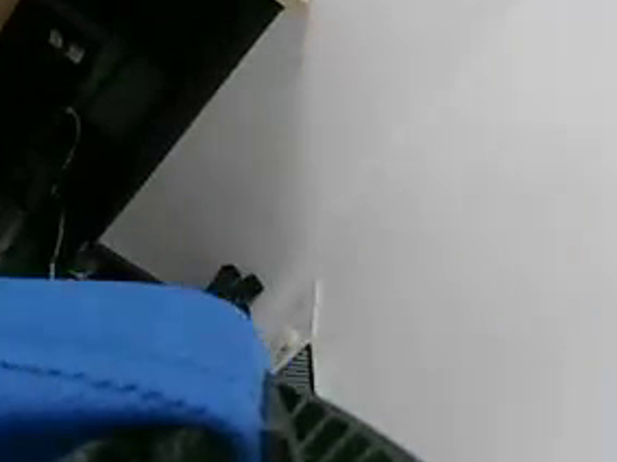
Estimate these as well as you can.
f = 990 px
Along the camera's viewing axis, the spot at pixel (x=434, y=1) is 1.4 metres out.
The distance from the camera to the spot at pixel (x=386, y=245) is 1.3 metres.
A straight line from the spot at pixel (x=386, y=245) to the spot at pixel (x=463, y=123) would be 0.2 metres long.
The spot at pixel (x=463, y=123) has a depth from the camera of 1.3 metres.
